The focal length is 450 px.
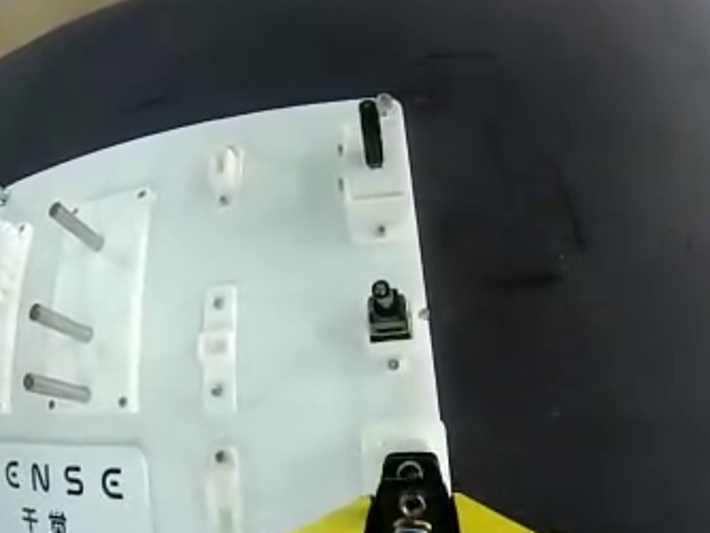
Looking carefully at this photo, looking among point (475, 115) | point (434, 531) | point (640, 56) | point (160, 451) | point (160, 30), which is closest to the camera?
point (434, 531)

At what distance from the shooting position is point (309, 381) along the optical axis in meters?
0.188

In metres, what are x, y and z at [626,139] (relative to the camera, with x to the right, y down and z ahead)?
(0.162, -0.087, 0.236)

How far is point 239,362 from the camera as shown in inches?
7.65

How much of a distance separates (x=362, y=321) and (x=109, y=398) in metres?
0.129

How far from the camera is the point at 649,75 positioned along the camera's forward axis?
10.23 inches

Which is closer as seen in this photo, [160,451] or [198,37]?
[160,451]

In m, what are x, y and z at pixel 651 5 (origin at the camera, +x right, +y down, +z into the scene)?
(0.255, -0.263, 0.302)

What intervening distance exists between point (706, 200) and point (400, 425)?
0.231 m

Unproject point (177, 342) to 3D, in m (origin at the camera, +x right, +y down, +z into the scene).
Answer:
(-0.085, 0.033, 0.201)

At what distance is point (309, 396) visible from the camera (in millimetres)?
186

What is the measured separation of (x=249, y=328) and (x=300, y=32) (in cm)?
21.4

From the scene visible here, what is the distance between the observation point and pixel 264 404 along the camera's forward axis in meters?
0.186

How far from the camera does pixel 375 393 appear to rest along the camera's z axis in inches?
7.22

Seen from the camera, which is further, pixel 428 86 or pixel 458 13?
pixel 458 13

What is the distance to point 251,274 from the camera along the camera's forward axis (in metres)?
0.210

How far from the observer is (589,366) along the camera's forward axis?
0.610 ft

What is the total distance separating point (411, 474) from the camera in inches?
4.07

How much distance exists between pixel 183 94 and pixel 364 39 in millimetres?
125

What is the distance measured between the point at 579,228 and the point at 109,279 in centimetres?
24.6

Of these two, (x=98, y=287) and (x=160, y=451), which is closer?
(x=160, y=451)

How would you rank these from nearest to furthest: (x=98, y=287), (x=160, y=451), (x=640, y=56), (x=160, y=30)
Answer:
(x=160, y=451) → (x=98, y=287) → (x=640, y=56) → (x=160, y=30)

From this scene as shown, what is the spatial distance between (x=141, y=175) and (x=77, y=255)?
59mm
